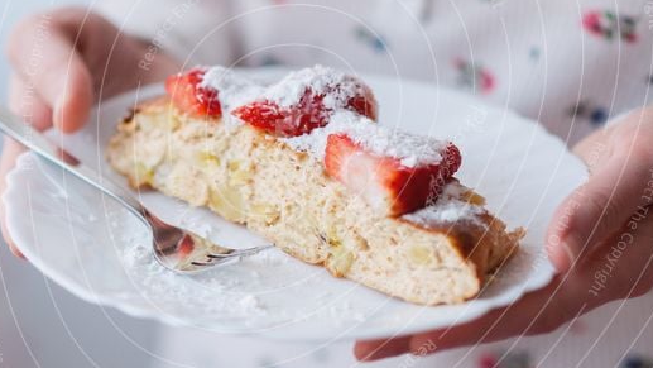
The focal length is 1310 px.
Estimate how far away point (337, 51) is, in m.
0.495
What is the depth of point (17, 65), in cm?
48.2
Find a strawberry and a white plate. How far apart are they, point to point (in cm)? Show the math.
Strawberry: pixel (303, 111), depth ≈ 44.9 cm
White plate: pixel (272, 276), depth ≈ 43.5 cm
Offset across the image ≈ 5.6 cm
Depth offset = 44.9 - 43.5 = 1.4 cm
Total distance = √(offset across the image² + depth offset²) = √(5.6² + 1.4²) = 5.8 cm
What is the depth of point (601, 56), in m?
0.473
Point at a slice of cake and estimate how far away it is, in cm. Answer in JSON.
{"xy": [317, 180], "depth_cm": 45.1}
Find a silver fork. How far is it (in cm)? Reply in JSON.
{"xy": [162, 233], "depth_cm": 44.7}
